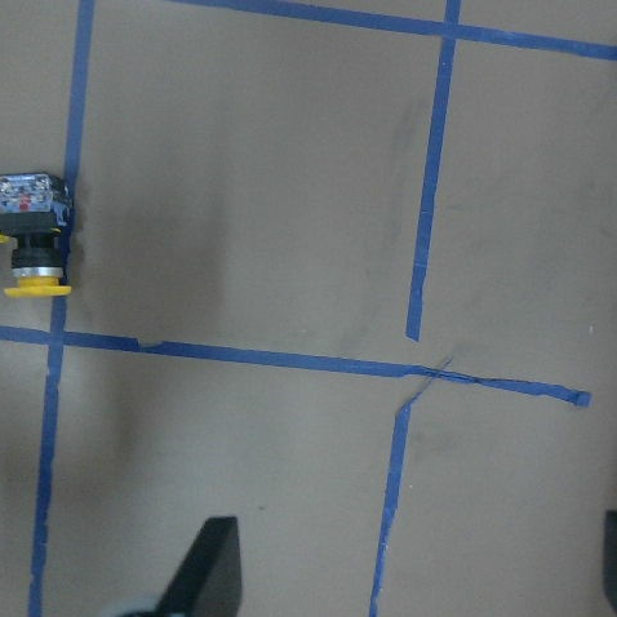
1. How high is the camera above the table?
41.7cm
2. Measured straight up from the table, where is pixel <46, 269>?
2.6cm
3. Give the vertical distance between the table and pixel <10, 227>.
3.0cm
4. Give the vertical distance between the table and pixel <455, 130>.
0.0cm
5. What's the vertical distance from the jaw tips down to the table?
26.2cm
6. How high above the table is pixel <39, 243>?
2.5cm
